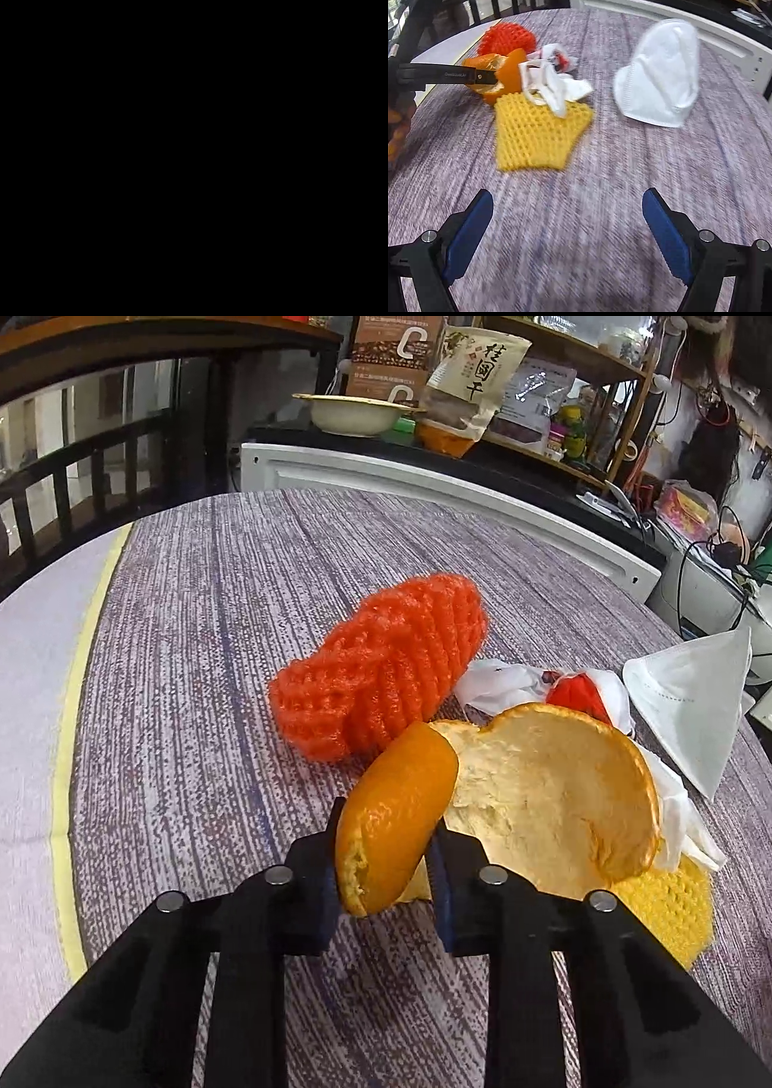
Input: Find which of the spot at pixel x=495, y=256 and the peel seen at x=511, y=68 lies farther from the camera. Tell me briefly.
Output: The peel seen at x=511, y=68 is further.
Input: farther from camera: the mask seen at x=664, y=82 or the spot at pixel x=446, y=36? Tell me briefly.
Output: It would be the spot at pixel x=446, y=36.
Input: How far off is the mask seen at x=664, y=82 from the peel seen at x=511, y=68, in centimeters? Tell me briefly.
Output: About 16 cm, straight-line.
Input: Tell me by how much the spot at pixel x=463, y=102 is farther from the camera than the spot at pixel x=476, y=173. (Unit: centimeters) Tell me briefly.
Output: The spot at pixel x=463, y=102 is farther by 7 cm.
